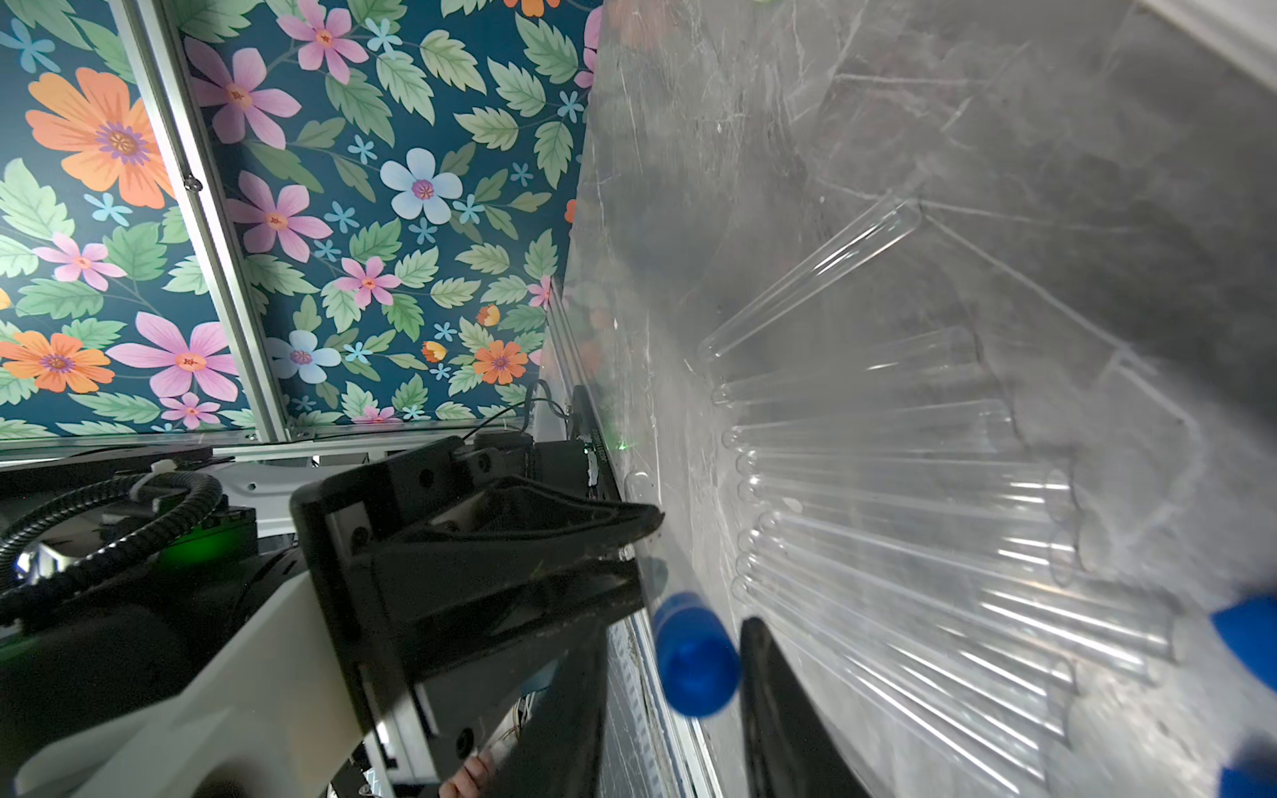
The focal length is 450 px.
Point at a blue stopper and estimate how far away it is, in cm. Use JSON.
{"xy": [698, 660], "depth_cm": 8.5}
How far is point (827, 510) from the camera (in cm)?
20.3
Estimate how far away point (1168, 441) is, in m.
0.107
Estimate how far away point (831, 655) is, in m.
0.203
